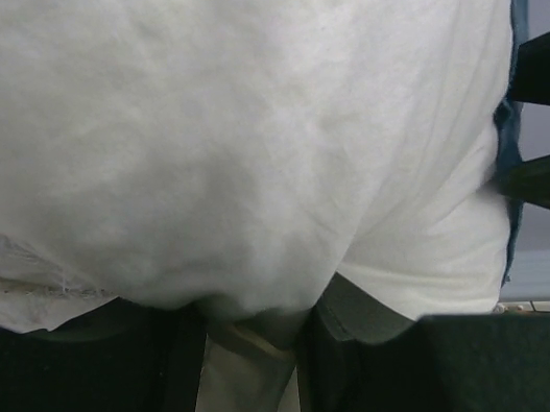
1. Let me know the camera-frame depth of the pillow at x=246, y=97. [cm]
8.0 cm.
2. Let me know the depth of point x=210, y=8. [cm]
7.6 cm.
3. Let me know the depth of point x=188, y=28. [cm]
7.6 cm.
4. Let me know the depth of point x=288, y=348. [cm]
10.3 cm.
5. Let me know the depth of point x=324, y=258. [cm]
9.2 cm.
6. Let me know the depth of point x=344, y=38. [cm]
8.5 cm.
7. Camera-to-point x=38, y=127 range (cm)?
7.6 cm.
